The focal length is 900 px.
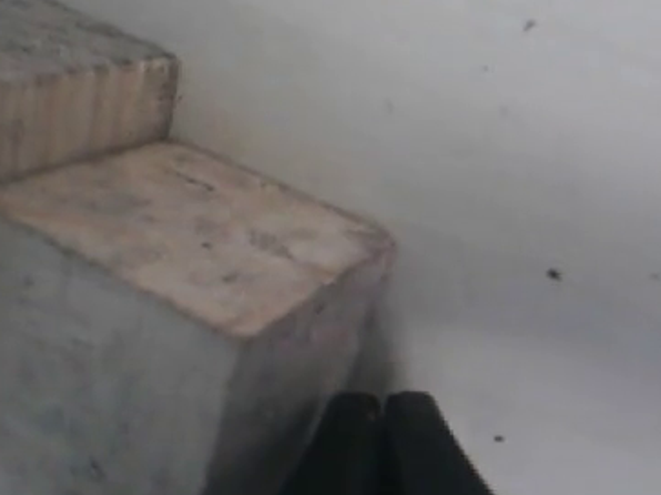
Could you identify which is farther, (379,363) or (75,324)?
(379,363)

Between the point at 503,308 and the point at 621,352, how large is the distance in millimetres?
16

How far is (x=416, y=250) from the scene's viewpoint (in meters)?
0.12

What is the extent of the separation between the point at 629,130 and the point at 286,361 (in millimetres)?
48

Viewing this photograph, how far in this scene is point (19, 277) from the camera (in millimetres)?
104

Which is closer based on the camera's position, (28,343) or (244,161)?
(28,343)

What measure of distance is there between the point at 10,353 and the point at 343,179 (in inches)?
1.88

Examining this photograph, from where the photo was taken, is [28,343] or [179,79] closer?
[28,343]

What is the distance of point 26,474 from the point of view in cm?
11.3

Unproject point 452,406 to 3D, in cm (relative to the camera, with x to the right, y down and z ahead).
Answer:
(1.7, 2.2, 12.7)

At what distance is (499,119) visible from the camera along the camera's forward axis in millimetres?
111

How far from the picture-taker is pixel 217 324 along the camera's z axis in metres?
0.09

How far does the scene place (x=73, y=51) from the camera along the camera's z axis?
12.0 cm

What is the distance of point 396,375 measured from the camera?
0.13 metres

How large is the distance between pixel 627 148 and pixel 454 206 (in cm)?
2.4

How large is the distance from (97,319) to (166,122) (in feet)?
0.14

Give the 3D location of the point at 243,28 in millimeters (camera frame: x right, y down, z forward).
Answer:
(-12, -31, 125)

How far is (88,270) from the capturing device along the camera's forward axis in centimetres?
9.9

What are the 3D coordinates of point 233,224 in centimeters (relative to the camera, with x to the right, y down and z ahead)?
(-1.2, -0.3, 11.4)

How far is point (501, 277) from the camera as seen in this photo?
0.386 feet

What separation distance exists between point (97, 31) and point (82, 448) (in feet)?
0.20
